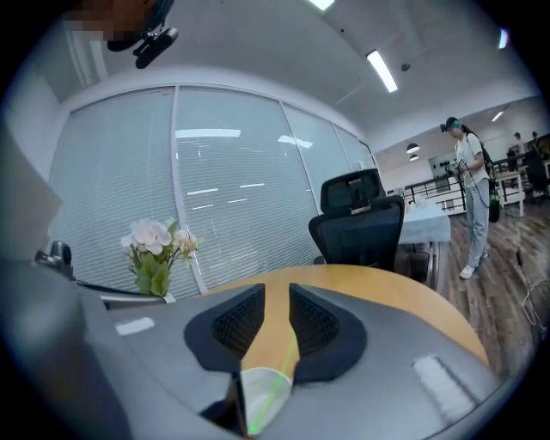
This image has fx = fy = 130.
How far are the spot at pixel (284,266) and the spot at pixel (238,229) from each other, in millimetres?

448 mm

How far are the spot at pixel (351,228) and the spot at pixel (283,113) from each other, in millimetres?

1404 mm

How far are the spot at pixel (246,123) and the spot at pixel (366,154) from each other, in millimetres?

3080 mm

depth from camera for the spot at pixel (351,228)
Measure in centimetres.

58.7 cm

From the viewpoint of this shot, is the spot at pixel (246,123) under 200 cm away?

Yep

